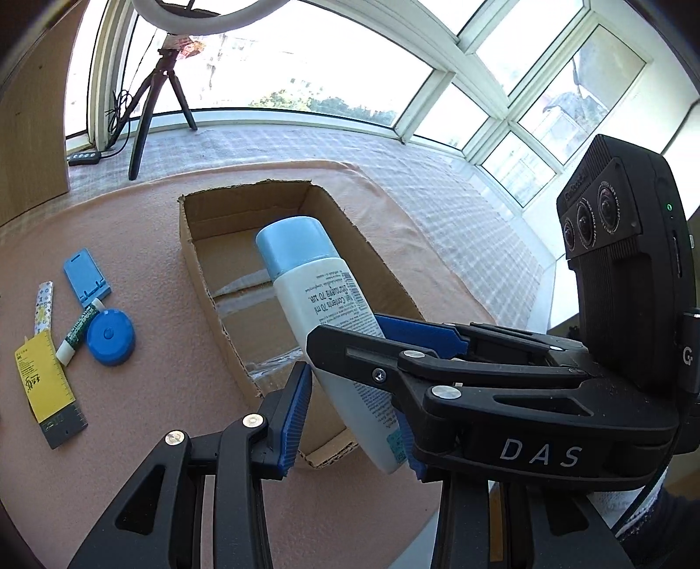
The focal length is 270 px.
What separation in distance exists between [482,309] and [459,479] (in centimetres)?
44.5

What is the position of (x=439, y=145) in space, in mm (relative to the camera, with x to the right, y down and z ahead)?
(408, -712, 1056)

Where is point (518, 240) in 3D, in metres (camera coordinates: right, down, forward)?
(0.629, -0.220, 0.860)

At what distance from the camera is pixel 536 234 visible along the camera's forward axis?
1.208 metres

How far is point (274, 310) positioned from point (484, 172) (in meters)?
1.524

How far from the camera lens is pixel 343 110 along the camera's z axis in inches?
24.84

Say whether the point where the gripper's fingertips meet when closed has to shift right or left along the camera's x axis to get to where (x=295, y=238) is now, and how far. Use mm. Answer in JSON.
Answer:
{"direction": "left", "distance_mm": 27}

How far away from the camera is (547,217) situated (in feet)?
3.760

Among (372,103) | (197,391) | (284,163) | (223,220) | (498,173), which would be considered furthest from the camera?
(498,173)

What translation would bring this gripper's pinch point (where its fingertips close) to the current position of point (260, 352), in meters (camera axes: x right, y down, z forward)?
(-0.081, 0.013, 0.096)

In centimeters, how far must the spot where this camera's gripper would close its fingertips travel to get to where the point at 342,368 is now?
3.2

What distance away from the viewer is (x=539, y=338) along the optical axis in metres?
0.123

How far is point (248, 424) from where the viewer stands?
75 mm

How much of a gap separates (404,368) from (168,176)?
1.289ft

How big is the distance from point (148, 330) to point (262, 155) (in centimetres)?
35.8

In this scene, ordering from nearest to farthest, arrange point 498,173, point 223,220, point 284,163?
point 223,220, point 284,163, point 498,173

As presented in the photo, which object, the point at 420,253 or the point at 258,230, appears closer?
the point at 258,230

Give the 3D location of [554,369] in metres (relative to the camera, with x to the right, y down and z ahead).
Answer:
(0.069, 0.024, 0.070)

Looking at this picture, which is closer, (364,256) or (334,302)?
(334,302)

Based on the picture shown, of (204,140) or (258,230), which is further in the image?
(204,140)

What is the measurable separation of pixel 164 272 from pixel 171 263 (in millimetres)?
12

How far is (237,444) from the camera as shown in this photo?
2.56 inches

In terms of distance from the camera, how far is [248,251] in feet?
0.910

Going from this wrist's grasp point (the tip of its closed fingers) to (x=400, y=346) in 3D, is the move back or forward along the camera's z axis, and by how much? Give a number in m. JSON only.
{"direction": "back", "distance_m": 0.041}

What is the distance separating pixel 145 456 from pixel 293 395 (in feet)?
0.545

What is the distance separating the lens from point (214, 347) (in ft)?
0.696

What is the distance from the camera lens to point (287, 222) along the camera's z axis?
5.19 inches
